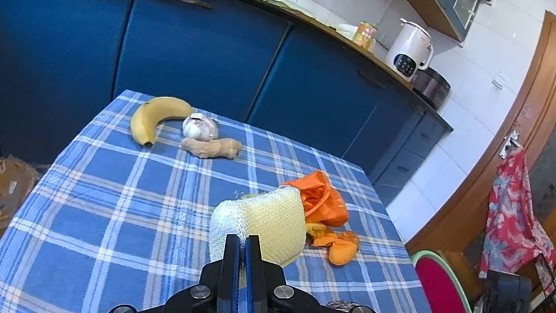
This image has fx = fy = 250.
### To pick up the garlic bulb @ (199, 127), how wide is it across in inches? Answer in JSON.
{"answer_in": 2.0}

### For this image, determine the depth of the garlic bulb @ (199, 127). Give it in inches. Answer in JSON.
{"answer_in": 14.1}

